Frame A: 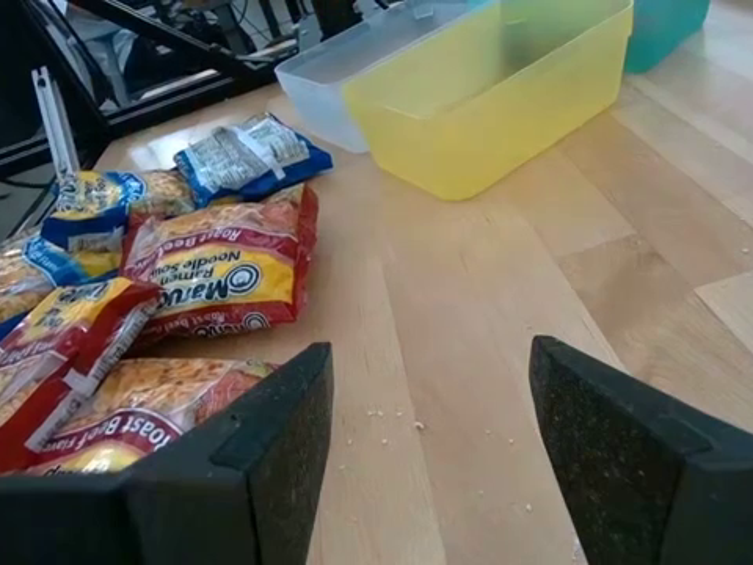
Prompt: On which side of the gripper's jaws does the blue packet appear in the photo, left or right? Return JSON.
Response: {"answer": "left"}

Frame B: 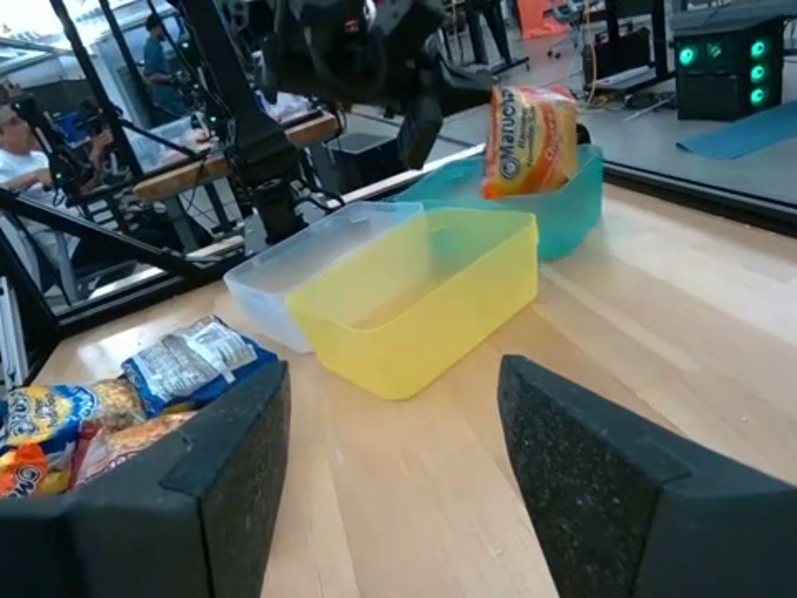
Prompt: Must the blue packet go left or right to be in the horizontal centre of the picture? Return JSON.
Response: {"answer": "right"}

